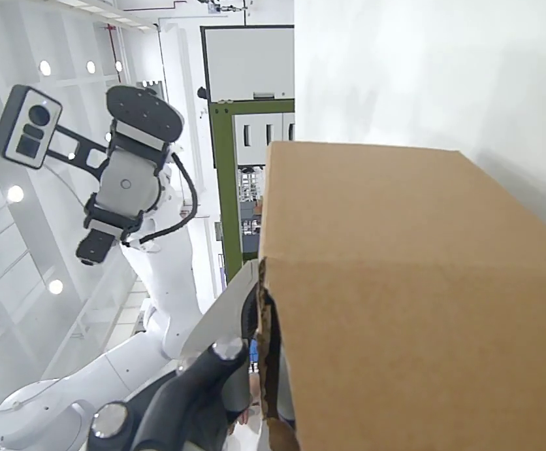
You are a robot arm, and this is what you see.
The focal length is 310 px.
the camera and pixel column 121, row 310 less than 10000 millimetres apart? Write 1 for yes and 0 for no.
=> 1
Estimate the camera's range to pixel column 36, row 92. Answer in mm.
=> 267 millimetres
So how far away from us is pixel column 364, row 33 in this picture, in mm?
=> 238 millimetres
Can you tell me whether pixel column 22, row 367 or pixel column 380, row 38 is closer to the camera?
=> pixel column 380, row 38
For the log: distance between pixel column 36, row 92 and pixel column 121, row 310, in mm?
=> 6401 millimetres
